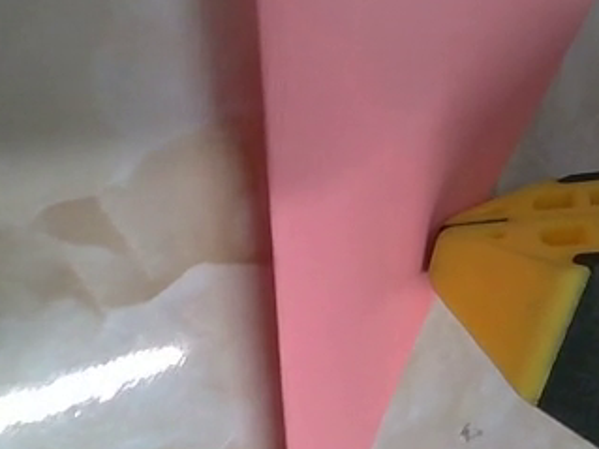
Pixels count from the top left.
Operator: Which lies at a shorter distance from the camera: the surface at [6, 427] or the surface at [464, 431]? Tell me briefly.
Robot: Going with the surface at [6, 427].
